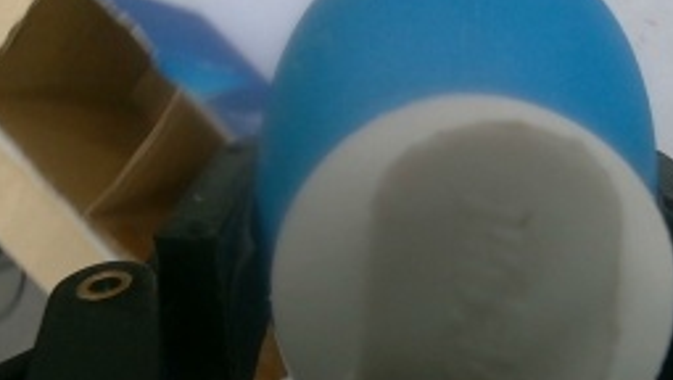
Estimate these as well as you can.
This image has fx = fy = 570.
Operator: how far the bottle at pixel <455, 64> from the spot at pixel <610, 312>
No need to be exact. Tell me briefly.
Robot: ~33 millimetres
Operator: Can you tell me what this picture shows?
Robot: A blurry close-up shows a rounded blue object with a pale end facing the camera, next to black parts and an open cardboard box.
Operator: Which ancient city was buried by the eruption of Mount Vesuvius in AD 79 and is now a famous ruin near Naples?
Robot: Pompeii was buried by that eruption.
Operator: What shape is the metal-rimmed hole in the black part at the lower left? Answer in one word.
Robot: Oval
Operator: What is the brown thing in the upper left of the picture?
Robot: It looks like an open cardboard box.
